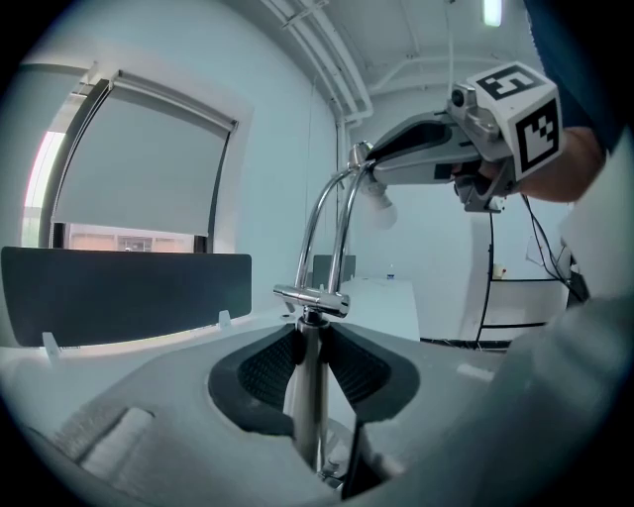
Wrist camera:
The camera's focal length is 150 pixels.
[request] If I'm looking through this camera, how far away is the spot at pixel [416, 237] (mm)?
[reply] About 1421 millimetres from the camera.
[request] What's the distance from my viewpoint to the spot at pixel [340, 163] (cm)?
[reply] It's roughly 152.4 centimetres from the lens.
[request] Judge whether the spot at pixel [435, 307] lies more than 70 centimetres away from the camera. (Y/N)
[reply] Y
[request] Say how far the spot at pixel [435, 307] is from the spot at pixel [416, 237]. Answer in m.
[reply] Looks like 0.791 metres.
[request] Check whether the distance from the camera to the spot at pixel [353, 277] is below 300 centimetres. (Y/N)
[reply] Y
